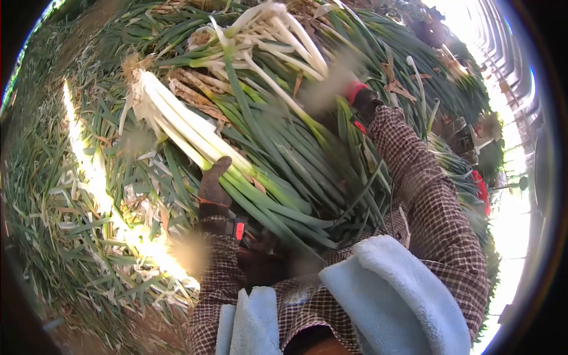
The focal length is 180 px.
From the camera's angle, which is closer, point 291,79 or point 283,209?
point 283,209

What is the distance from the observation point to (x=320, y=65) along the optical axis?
0.394m

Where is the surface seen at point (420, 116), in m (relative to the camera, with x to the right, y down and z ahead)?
(0.609, -0.221, 0.535)

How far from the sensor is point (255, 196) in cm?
39.4

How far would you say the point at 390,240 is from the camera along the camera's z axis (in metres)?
0.179

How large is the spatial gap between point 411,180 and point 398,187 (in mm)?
57

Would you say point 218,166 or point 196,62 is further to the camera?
point 196,62

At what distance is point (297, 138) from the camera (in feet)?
1.565

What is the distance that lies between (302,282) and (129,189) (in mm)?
702

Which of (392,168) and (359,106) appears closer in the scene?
(392,168)

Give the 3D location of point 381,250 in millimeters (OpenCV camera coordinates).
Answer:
(126, 92, 168)

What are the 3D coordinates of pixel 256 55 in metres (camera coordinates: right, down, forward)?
(-0.049, -0.361, 0.487)

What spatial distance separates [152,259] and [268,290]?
0.652 meters

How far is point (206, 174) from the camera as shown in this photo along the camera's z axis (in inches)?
13.91

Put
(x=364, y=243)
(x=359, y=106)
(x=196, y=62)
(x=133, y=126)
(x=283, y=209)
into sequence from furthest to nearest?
1. (x=133, y=126)
2. (x=196, y=62)
3. (x=283, y=209)
4. (x=359, y=106)
5. (x=364, y=243)

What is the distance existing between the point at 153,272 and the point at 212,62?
2.883 feet

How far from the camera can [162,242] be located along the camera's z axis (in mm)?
592

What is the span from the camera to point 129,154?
0.604 m

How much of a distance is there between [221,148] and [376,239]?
0.320 meters

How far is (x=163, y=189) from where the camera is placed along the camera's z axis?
0.583 meters

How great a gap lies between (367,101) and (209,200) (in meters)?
0.382

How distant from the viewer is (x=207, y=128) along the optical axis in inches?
13.52

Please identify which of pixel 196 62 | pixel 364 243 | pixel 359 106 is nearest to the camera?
pixel 364 243
